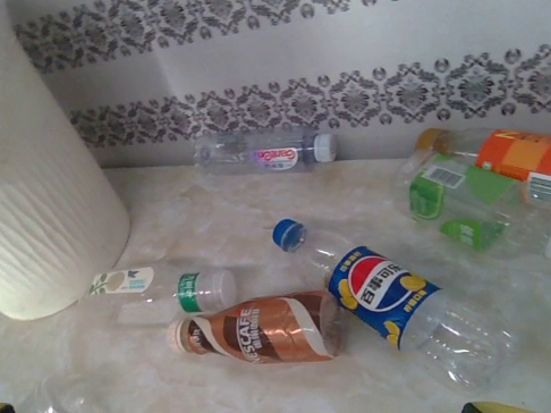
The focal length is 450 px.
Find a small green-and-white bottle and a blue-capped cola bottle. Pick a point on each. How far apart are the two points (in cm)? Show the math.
Small green-and-white bottle: at (164, 287), depth ~ 44.5 cm
Blue-capped cola bottle: at (386, 298), depth ~ 34.0 cm
Gap in the image plane ~ 18.6 cm
Depth gap = 44.5 - 34.0 = 10.5 cm
Straight-line distance = sqrt(gap in the image plane**2 + depth gap**2) = sqrt(18.6**2 + 10.5**2) = 21.4 cm
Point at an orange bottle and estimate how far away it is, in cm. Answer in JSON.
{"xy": [520, 156], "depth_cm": 37.9}
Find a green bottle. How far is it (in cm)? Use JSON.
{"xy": [457, 201], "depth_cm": 37.8}
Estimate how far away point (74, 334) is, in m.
0.523
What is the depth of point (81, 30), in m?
0.550
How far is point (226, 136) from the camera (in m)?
0.591
